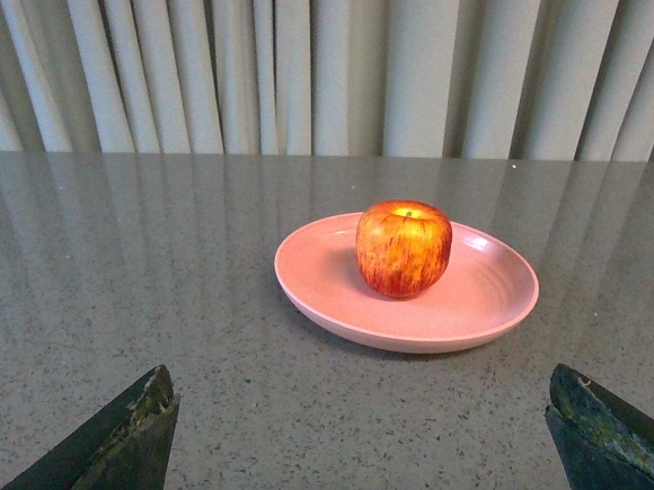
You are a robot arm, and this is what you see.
Input: Which is the closer one to the gripper tips, the apple seen at (404, 249) or the plate seen at (483, 305)? Return JSON.
Output: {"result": "apple"}
